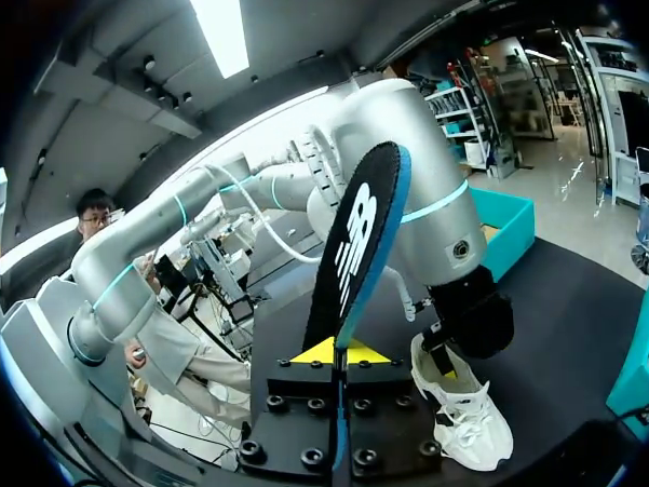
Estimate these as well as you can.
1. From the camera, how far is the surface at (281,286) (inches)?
47.4 in
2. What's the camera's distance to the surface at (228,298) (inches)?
80.9 in
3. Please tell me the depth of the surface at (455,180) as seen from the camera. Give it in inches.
6.4 in
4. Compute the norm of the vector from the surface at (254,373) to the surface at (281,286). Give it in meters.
0.611 m
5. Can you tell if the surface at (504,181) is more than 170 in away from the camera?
nope
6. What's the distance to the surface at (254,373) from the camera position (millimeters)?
620 mm
